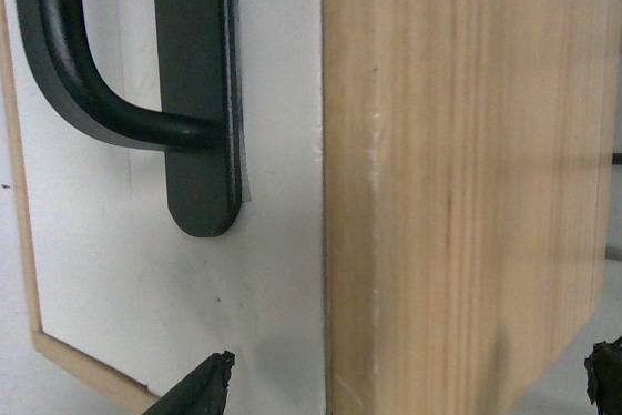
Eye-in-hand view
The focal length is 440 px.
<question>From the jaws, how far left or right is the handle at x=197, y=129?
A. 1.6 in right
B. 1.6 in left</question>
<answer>B.</answer>
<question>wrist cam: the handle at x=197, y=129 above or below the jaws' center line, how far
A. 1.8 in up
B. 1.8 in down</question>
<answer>A.</answer>
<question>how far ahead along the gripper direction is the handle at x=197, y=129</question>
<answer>0.8 in</answer>
